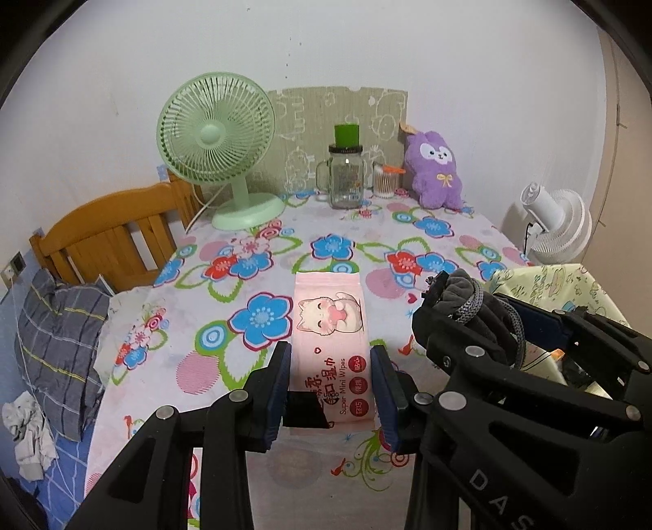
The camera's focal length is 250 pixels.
Pixel (x=305, y=466) appears at a camera distance of 6.7 inches.
Pixel (x=142, y=197) appears at a camera distance of 20.9 inches.
Pixel (x=478, y=210) appears at a camera distance of 27.9 inches.
Pixel (x=354, y=333) appears at a camera distance of 4.9 inches.
Pixel (x=254, y=481) appears at a camera distance of 6.2 inches.
Pixel (x=315, y=162) appears at a camera distance of 23.2 inches.
